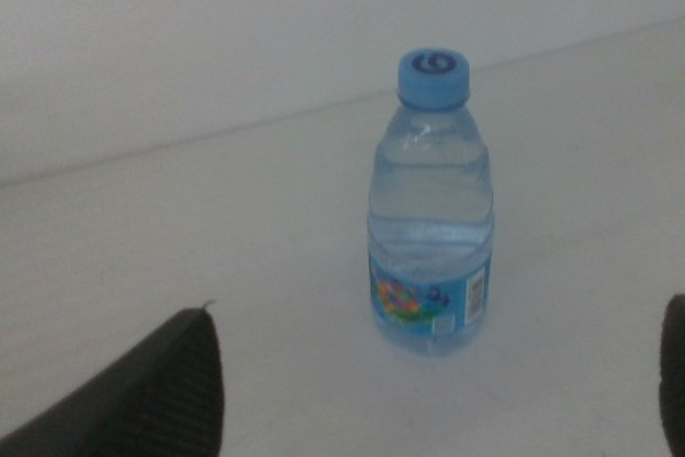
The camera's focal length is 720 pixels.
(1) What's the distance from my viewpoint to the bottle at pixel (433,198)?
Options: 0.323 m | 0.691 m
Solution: 0.323 m
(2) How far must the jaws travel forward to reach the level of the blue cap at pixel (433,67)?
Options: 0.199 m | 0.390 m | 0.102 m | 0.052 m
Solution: 0.199 m
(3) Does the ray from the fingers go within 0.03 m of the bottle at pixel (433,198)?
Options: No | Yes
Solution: No
